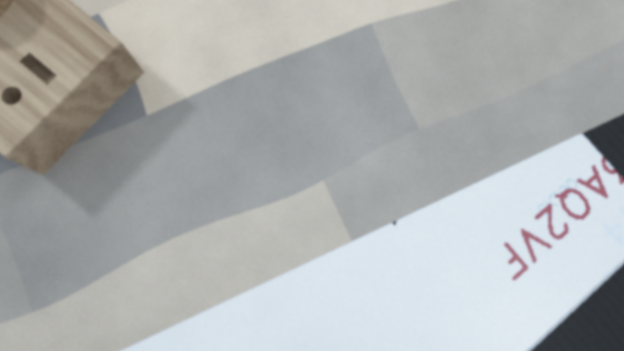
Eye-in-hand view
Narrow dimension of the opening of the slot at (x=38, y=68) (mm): 5
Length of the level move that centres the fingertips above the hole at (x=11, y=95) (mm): 172
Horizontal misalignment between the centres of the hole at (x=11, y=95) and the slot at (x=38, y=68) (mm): 14
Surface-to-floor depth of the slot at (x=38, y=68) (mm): 9
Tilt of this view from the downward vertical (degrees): 13
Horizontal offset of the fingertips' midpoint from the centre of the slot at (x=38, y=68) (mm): 174
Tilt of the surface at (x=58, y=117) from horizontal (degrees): 89
